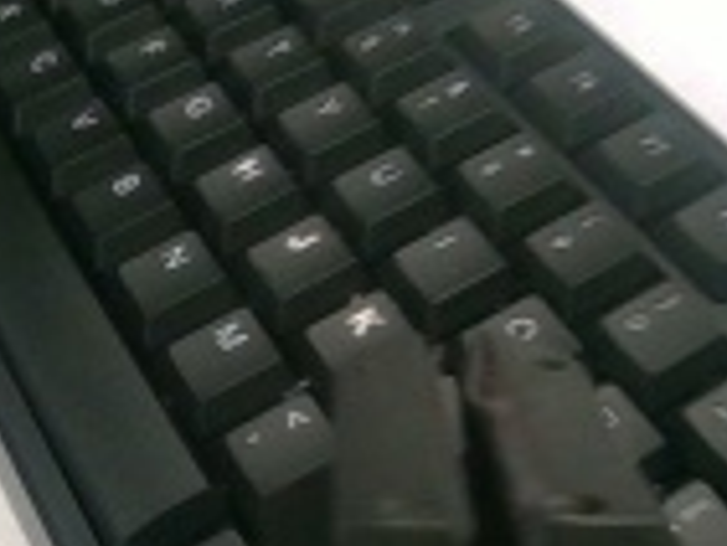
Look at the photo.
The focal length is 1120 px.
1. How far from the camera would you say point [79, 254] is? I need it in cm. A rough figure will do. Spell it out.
Nineteen centimetres
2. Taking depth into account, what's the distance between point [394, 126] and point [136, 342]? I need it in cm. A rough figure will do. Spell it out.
Six centimetres
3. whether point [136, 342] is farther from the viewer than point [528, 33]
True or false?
False
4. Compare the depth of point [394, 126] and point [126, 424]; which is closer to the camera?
Point [126, 424]
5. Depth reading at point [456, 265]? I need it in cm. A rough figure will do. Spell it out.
Eighteen centimetres
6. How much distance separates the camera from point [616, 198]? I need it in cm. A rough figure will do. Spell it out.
Nineteen centimetres
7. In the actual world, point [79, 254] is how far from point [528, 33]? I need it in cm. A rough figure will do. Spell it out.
Nine centimetres
